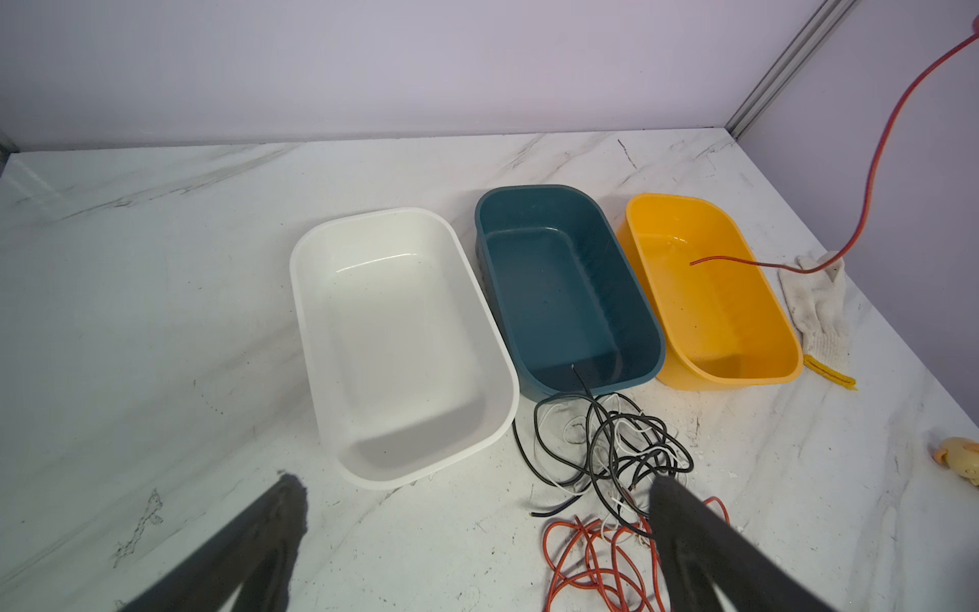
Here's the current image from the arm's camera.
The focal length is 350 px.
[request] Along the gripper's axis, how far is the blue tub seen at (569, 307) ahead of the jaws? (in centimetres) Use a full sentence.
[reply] The fingertips would draw level with the blue tub seen at (569, 307) after a forward move of 31.4 centimetres.
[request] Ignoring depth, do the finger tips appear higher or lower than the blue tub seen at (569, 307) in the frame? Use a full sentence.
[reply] In the frame, the finger tips appear lower than the blue tub seen at (569, 307).
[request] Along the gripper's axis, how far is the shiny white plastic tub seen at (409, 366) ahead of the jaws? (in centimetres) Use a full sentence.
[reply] The fingertips would draw level with the shiny white plastic tub seen at (409, 366) after a forward move of 23.0 centimetres.
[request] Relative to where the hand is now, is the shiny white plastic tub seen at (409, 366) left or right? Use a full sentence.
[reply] With respect to the fingers, the shiny white plastic tub seen at (409, 366) is located on the left.
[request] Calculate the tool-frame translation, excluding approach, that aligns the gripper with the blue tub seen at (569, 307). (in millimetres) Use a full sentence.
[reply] The alignment correction needed for the blue tub seen at (569, 307) in the gripper's frame is 114 millimetres to the right and 109 millimetres down.
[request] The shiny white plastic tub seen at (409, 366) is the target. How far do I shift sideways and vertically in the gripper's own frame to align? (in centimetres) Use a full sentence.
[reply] The in-plane displacement from the gripper axis to the shiny white plastic tub seen at (409, 366) amounts to 7.0 centimetres to the left and 12.8 centimetres down.
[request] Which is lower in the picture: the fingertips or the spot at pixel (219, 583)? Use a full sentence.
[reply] In the picture, the spot at pixel (219, 583) appears lower than the fingertips.
